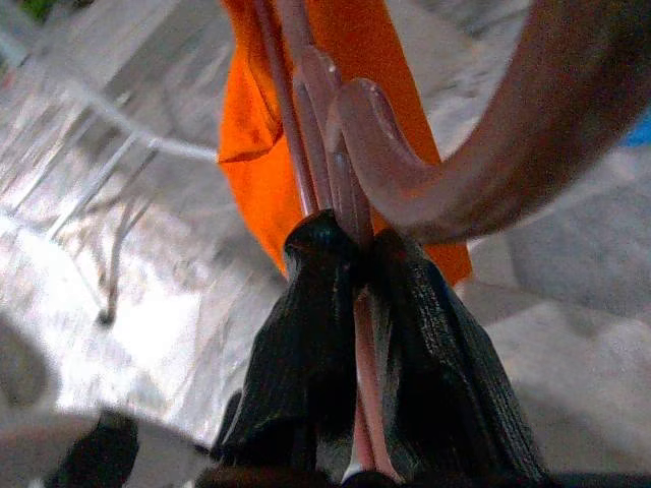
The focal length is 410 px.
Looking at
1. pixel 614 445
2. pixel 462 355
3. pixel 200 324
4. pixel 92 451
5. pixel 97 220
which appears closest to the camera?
pixel 462 355

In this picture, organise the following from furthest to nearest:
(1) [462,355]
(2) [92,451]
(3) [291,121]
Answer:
1. (2) [92,451]
2. (3) [291,121]
3. (1) [462,355]

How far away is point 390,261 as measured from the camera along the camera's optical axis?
0.08 metres

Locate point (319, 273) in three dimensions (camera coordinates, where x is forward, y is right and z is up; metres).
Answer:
(0.071, -0.001, -0.006)

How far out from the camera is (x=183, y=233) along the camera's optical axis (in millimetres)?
1014

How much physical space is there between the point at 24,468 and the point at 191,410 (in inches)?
19.28

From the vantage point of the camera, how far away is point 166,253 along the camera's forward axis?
3.308 ft

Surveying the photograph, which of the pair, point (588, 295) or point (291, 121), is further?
point (588, 295)

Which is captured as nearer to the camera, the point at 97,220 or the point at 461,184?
the point at 461,184

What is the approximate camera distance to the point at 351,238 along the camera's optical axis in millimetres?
86

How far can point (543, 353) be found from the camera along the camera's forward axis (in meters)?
0.65

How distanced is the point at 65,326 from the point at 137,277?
0.23 metres

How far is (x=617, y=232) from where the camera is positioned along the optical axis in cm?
67.5

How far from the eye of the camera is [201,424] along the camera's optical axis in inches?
31.55

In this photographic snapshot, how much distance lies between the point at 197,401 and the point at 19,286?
732 mm

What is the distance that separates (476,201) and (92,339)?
43.97 inches

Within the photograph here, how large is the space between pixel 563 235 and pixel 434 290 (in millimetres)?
744

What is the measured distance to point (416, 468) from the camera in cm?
6.4

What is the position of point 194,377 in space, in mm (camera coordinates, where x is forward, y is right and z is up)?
(847, -269, -285)

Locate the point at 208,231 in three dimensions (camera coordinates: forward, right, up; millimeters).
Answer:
(988, -282, 19)

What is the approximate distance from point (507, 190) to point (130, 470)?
0.50 m

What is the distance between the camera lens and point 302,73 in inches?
4.13
